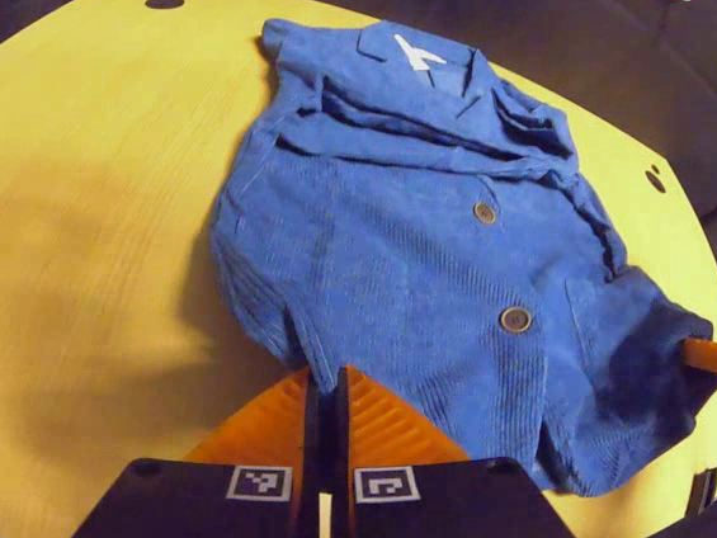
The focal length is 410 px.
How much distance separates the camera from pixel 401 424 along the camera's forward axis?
0.359 feet

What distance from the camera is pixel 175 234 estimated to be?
236 millimetres

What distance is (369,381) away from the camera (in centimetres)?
13.8

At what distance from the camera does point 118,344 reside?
191mm

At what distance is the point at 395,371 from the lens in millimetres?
219

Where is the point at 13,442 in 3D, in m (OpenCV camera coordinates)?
(-0.181, 0.114, 0.139)

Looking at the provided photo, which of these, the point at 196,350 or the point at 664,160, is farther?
the point at 664,160

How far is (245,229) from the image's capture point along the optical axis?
243 mm

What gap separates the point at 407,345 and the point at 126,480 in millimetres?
182

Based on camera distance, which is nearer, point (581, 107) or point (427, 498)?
point (427, 498)

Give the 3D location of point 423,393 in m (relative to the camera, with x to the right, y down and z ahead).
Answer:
(0.036, 0.078, 0.212)

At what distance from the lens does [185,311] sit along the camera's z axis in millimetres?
215

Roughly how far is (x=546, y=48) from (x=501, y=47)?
0.072 metres

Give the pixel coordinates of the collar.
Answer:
[401, 53]

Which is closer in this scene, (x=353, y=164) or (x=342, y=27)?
(x=353, y=164)

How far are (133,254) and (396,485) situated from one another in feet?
0.697

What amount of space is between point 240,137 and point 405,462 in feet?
0.946

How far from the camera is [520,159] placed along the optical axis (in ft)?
1.227
